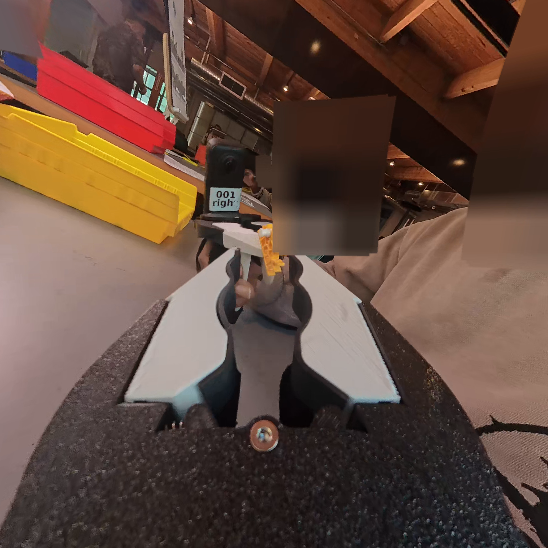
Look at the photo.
<question>As seen in the photo, which lies farther from the camera: the spot at pixel (523, 455) or the spot at pixel (454, 179)?</question>
<answer>the spot at pixel (454, 179)</answer>
<question>closer one? the spot at pixel (368, 483) / the spot at pixel (77, 33)</question>
<answer>the spot at pixel (368, 483)</answer>
<question>Seen from the camera, which is farther off, the spot at pixel (541, 315) or the spot at pixel (449, 57)?</question>
<answer>the spot at pixel (449, 57)</answer>
<question>What's the depth to the spot at pixel (493, 1)? Roughly is fine.</question>
<answer>2.2 metres</answer>
<question>Between the spot at pixel (523, 455) and the spot at pixel (454, 179), how far is it? Roughly is fine.</question>
<answer>5.4 metres</answer>
<question>What distance is there between the spot at pixel (541, 315) and the spot at pixel (493, 1)? Roughly is fine.</question>
<answer>3.4 metres</answer>
